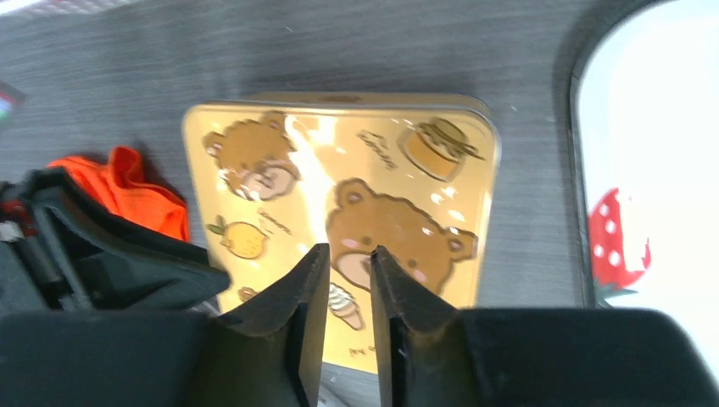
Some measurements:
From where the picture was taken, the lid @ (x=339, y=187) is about 208 mm away.
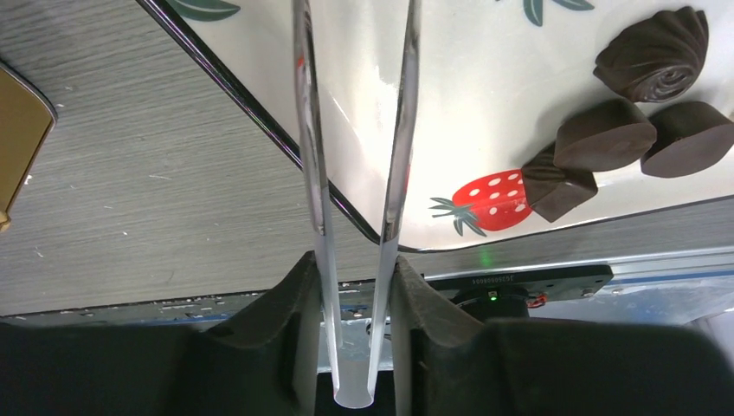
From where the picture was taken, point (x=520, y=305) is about 325 mm away.
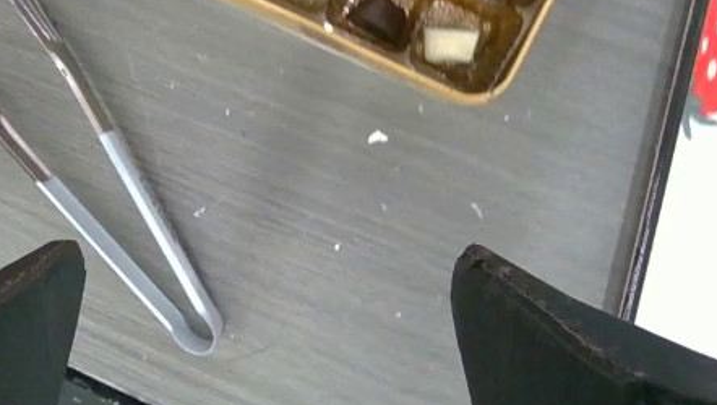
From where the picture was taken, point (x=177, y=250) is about 375 mm away.
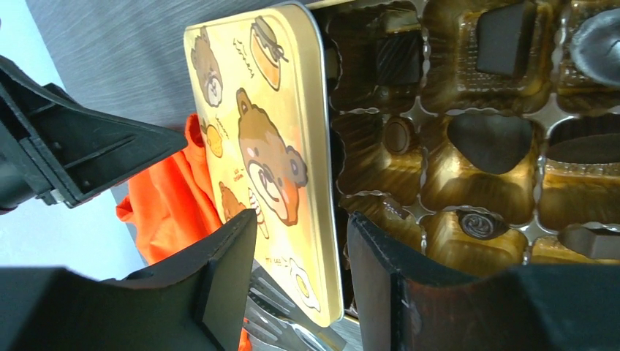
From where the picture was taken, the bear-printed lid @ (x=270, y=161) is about 177 mm away.
